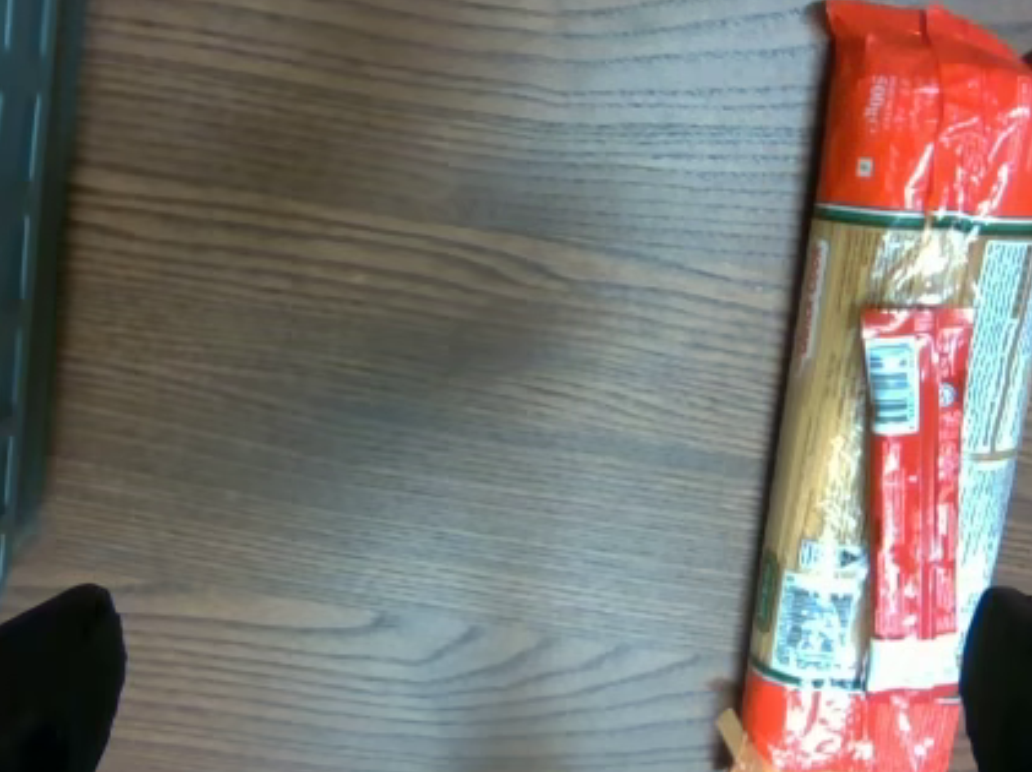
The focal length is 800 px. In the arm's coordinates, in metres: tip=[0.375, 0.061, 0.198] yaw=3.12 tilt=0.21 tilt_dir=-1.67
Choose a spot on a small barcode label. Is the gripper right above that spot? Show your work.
Small barcode label: at (888, 351)
Spot straight below the gripper: (520, 305)
Gap right in the image ≈ 0.119 m
Gap up in the image ≈ -0.006 m
Image right, in the arm's axes = (cos(yaw), sin(yaw)) = (cos(3.12), sin(3.12)) = (-1.000, 0.022)
Image up, in the arm's axes = (-sin(yaw), cos(yaw)) = (-0.022, -1.000)
Move = gap right × image right + gap up × image up = 0.119 × (-1.000, 0.022) + (-0.006) × (-0.022, -1.000) = (-0.119, 0.009) m
Target = tip + move = (0.375, 0.061) + (-0.119, 0.009) = (0.256, 0.070) m
Distance to move = √((-0.119)² + 0.009²) = 0.119 m
Lined up (within 0.02 m)? 0.119 ≥ 0.02, so no
